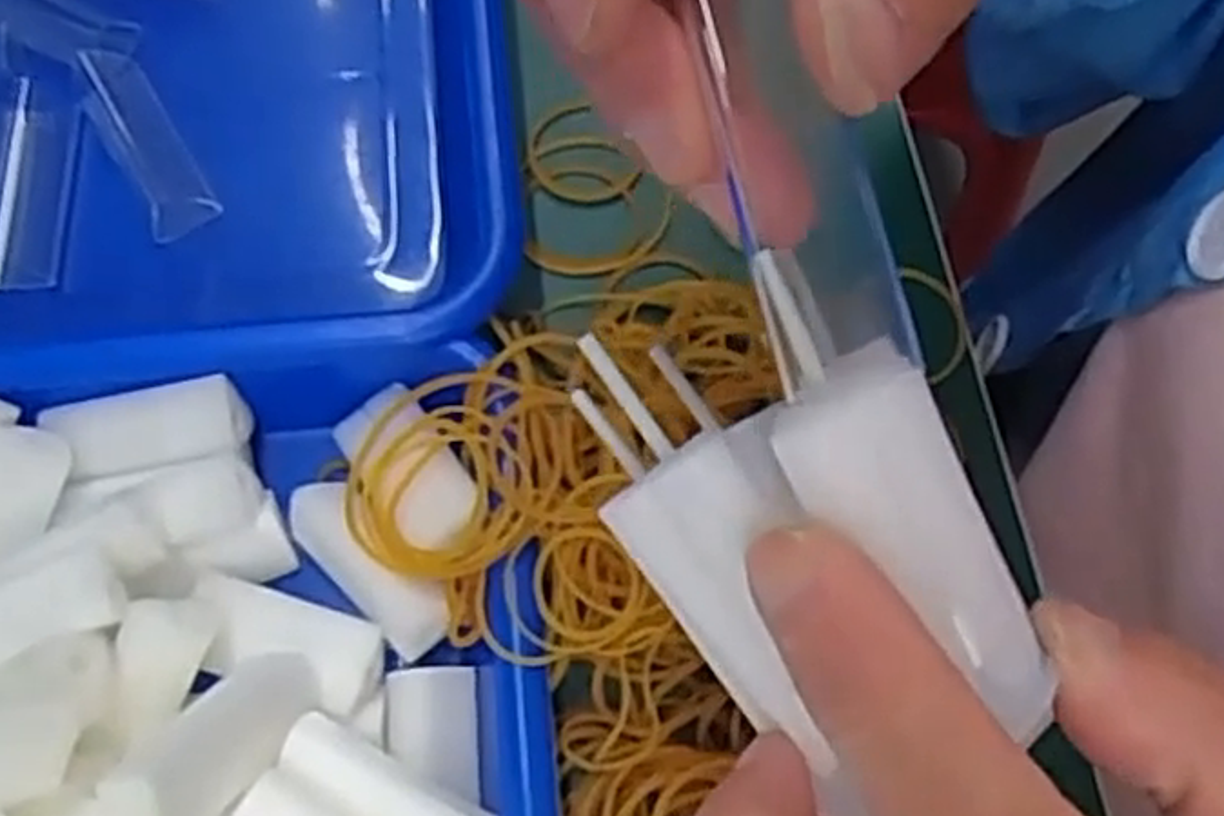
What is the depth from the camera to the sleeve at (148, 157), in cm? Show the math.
Edge pixels: (91, 47), (194, 231)
Real size parallel to the image plane: about 5.6 cm
Apparent size = sqrt((194 - 91)^2 + (231 - 47)^2) = 211 px
Focal length: about 1270 px
Distance from the camera = focal length * real size / apparent size = 1270 * 5.6 / 211 = 33.7 cm
